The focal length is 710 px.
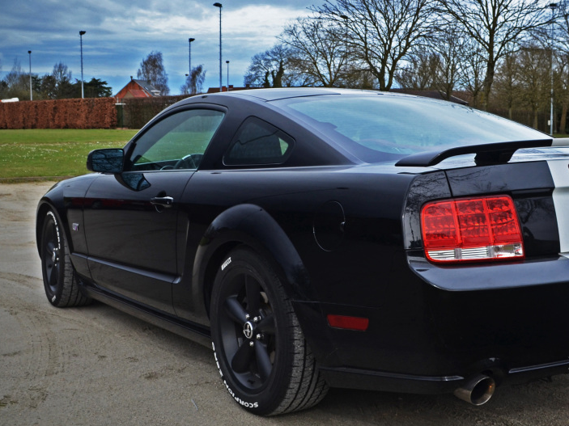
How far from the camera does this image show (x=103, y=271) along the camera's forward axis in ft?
14.7

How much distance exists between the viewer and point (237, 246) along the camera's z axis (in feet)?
10.4

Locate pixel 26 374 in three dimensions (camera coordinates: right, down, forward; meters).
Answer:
(-1.28, 0.81, 3.83)

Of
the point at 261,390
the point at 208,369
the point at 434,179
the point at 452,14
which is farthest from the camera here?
the point at 452,14

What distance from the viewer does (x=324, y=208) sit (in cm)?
269

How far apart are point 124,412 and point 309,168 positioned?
4.45ft

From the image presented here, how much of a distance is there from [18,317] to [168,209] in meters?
1.88

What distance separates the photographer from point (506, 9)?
25.0m

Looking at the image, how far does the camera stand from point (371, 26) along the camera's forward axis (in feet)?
94.2

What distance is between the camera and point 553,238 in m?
2.47

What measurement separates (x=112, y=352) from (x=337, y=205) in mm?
2080

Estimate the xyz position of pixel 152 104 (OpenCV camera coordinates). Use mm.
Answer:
(-9159, -7663, 51359)

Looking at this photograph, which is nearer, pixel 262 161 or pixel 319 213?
pixel 319 213

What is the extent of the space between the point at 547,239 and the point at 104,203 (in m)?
2.79

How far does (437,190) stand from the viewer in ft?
7.88

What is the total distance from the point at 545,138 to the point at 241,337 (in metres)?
1.58

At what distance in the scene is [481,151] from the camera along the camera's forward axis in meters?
2.47

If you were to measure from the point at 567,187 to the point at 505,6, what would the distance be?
81.1 feet

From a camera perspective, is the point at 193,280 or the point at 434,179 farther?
the point at 193,280

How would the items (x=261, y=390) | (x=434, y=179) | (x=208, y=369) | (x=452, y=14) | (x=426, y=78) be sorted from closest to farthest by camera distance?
(x=434, y=179)
(x=261, y=390)
(x=208, y=369)
(x=452, y=14)
(x=426, y=78)

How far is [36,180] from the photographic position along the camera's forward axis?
16.5 m

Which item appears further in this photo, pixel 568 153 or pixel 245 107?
pixel 245 107

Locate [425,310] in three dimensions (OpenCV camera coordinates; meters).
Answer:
(0.47, 0.33, 2.35)
